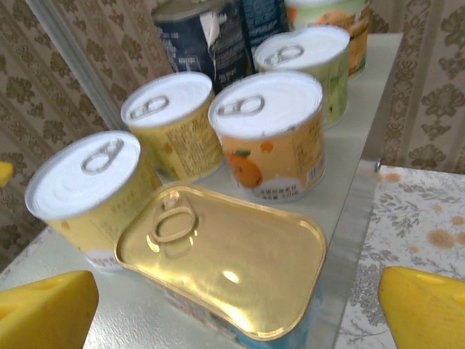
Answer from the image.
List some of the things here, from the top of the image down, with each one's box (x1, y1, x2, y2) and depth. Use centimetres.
yellow fruit can: [285, 0, 371, 79]; 24.1 cm
dark blue can: [152, 0, 251, 93]; 22.2 cm
dark blue can: [238, 0, 289, 72]; 27.8 cm
yellow fruit can: [254, 25, 349, 127]; 21.5 cm
yellow fruit can: [121, 71, 224, 181]; 20.5 cm
yellow fruit can: [209, 71, 325, 201]; 16.6 cm
yellow fruit can: [25, 131, 161, 270]; 16.6 cm
gold rectangular tin can: [115, 184, 326, 349]; 11.8 cm

